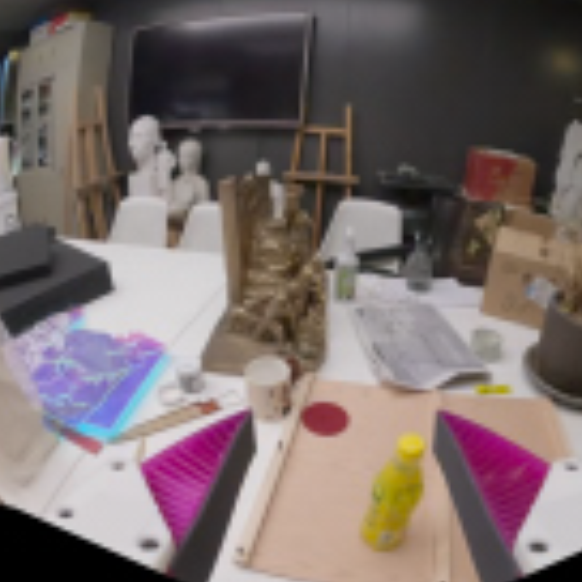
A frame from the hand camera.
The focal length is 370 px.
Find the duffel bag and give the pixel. I don't see any duffel bag in this image.
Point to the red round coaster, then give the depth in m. column 327, row 421, 0.690 m
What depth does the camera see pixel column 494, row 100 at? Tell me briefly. It's roughly 2.141 m from the lens.
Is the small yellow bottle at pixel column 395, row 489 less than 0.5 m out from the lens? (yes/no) Yes
